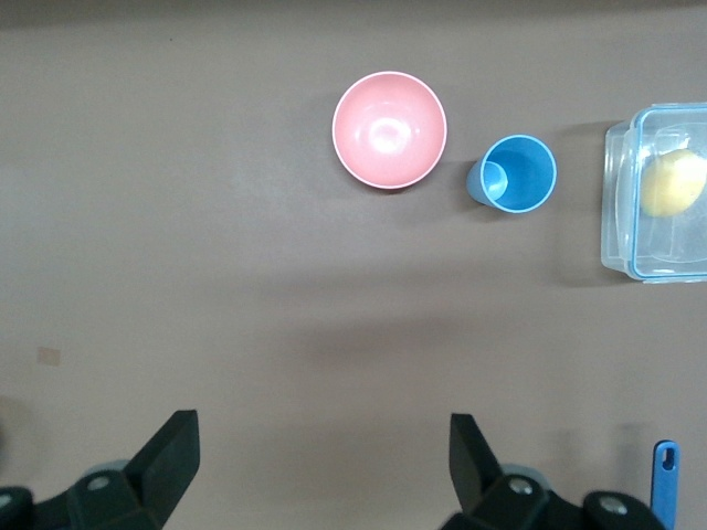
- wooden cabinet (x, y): Not visible.
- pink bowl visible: Yes.
